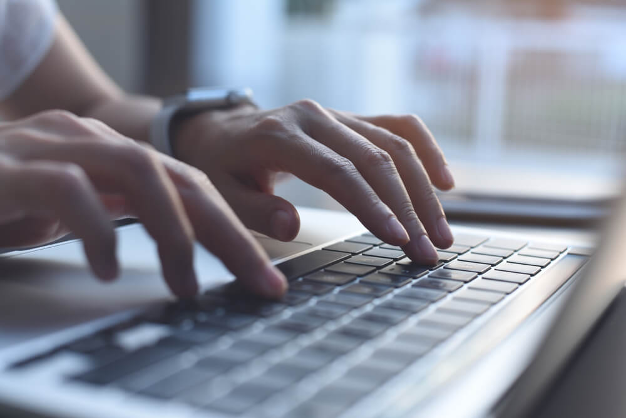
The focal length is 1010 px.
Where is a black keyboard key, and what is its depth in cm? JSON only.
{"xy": [128, 365], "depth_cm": 26.7}
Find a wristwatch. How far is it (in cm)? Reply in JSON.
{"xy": [191, 107], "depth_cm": 51.6}
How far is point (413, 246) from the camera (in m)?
0.370
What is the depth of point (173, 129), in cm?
52.0
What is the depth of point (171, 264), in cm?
31.7
